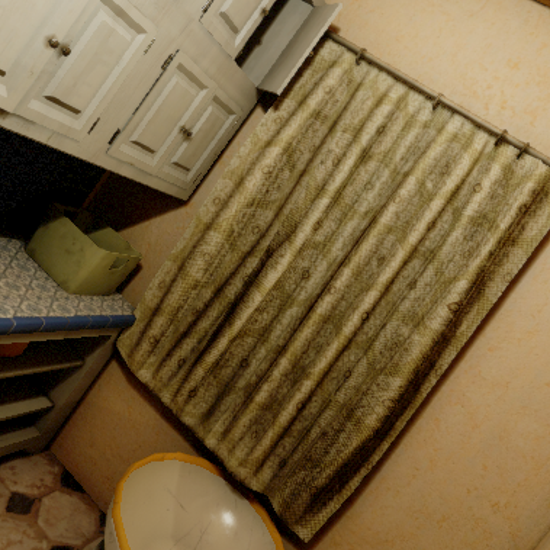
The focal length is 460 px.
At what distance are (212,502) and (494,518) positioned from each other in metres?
1.10

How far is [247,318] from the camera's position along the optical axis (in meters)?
1.93

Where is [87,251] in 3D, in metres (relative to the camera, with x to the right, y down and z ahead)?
(-0.75, -0.10, 1.99)

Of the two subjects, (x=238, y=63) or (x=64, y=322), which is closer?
(x=64, y=322)

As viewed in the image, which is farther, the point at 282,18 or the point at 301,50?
the point at 282,18

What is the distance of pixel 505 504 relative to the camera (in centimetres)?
170

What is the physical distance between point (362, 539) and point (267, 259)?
1.16 m

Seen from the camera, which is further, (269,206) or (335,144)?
(269,206)

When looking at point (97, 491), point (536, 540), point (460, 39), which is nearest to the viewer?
point (536, 540)

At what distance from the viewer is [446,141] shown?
1750mm

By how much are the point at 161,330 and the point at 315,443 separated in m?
0.84

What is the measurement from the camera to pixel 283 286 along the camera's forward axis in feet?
6.35

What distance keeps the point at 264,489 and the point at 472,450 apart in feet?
2.73

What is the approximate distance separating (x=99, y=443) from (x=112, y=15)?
6.09 ft

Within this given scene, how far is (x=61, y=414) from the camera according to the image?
231 centimetres

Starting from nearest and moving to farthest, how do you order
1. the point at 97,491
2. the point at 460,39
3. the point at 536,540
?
the point at 536,540 → the point at 460,39 → the point at 97,491

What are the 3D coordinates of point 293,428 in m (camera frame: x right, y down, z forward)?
(0.09, 0.61, 1.91)

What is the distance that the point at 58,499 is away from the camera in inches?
87.6

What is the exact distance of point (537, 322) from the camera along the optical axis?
1.69m

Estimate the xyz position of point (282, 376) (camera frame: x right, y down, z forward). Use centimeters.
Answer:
(4, 41, 194)

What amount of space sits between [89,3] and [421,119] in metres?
1.24

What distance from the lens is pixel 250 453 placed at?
1.96m

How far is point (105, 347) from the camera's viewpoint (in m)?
2.21
